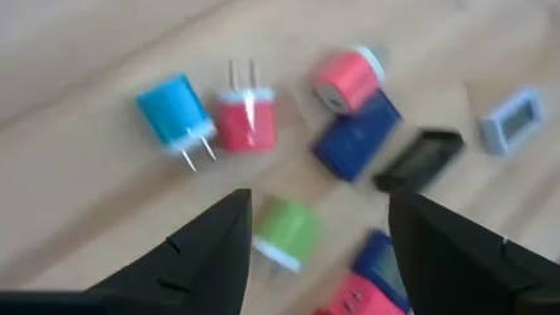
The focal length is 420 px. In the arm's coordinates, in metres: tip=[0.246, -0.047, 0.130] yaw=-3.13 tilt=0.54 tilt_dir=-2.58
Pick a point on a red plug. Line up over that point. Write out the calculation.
Red plug: at (247, 119)
Going straight down, the gripper lands at: (190, 147)
Gap right in the picture ≈ 0.024 m
Gap up in the picture ≈ 0.017 m
Picture right, in the arm's axes = (cos(yaw), sin(yaw)) = (cos(-3.13), sin(-3.13)) = (-1.000, -0.012)
Picture up, in the arm's axes = (-sin(yaw), cos(yaw)) = (0.012, -1.000)
Move = gap right × picture right + gap up × picture up = 0.024 × (-1.000, -0.012) + 0.017 × (0.012, -1.000) = (-0.024, -0.017) m
New position = tip + move = (0.246, -0.047) + (-0.024, -0.017) = (0.222, -0.064) m
Length of the move = √((-0.024)² + (-0.017)²) = 0.029 m
Lined up before the move (within 0.02 m)? 0.029 ≥ 0.02, so no
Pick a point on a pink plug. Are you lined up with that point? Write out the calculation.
Pink plug: at (347, 78)
Going straight down, the gripper lands at: (190, 147)
Gap right in the picture ≈ 0.090 m
Gap up in the picture ≈ 0.040 m
Picture right, in the arm's axes = (cos(yaw), sin(yaw)) = (cos(-3.13), sin(-3.13)) = (-1.000, -0.012)
Picture up, in the arm's axes = (-sin(yaw), cos(yaw)) = (0.012, -1.000)
Move = gap right × picture right + gap up × picture up = 0.090 × (-1.000, -0.012) + 0.040 × (0.012, -1.000) = (-0.090, -0.041) m
New position = tip + move = (0.246, -0.047) + (-0.090, -0.041) = (0.156, -0.088) m
Length of the move = √((-0.090)² + (-0.041)²) = 0.099 m
Lined up (within 0.02 m)? 0.099 ≥ 0.02, so no
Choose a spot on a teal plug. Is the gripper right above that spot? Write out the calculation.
Teal plug: at (174, 113)
Going straight down, the gripper lands at: (190, 147)
Gap right in the picture ≈ -0.015 m
Gap up in the picture ≈ 0.021 m
Picture right, in the arm's axes = (cos(yaw), sin(yaw)) = (cos(-3.13), sin(-3.13)) = (-1.000, -0.012)
Picture up, in the arm's axes = (-sin(yaw), cos(yaw)) = (0.012, -1.000)
Move = gap right × picture right + gap up × picture up = -0.015 × (-1.000, -0.012) + 0.021 × (0.012, -1.000) = (0.015, -0.021) m
New position = tip + move = (0.246, -0.047) + (0.015, -0.021) = (0.261, -0.068) m
Length of the move = √(0.015² + (-0.021)²) = 0.026 m
Lined up (within 0.02 m)? 0.026 ≥ 0.02, so no
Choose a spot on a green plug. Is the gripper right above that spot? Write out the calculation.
Green plug: at (285, 231)
Going straight down, the gripper lands at: (190, 147)
Gap right in the picture ≈ 0.047 m
Gap up in the picture ≈ -0.048 m
Picture right, in the arm's axes = (cos(yaw), sin(yaw)) = (cos(-3.13), sin(-3.13)) = (-1.000, -0.012)
Picture up, in the arm's axes = (-sin(yaw), cos(yaw)) = (0.012, -1.000)
Move = gap right × picture right + gap up × picture up = 0.047 × (-1.000, -0.012) + (-0.048) × (0.012, -1.000) = (-0.048, 0.047) m
New position = tip + move = (0.246, -0.047) + (-0.048, 0.047) = (0.198, 0.000) m
Length of the move = √((-0.048)² + 0.047²) = 0.067 m
Lined up (within 0.02 m)? 0.067 ≥ 0.02, so no
